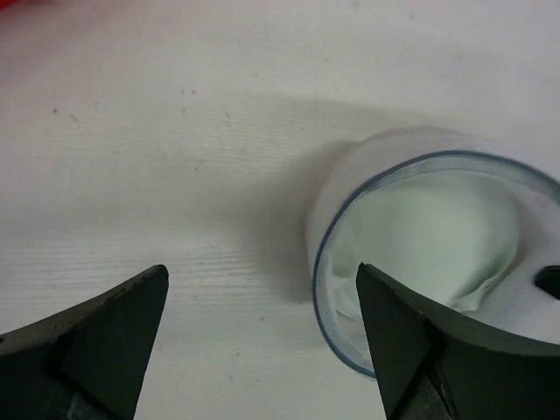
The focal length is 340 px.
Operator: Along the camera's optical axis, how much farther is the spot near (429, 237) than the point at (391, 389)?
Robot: 4.7 in
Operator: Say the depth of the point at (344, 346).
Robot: 7.7 in
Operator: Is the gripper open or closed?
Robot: It is open
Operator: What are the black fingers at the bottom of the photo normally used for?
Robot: Gripping and holding things
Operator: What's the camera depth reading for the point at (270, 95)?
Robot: 11.1 in
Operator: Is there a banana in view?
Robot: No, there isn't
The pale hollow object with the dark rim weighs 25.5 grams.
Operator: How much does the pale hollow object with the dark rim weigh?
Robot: 25.5 grams
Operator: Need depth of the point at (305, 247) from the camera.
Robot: 11.9 in
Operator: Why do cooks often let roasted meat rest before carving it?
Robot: Resting helps the meat keep more of its juices when it is cut.
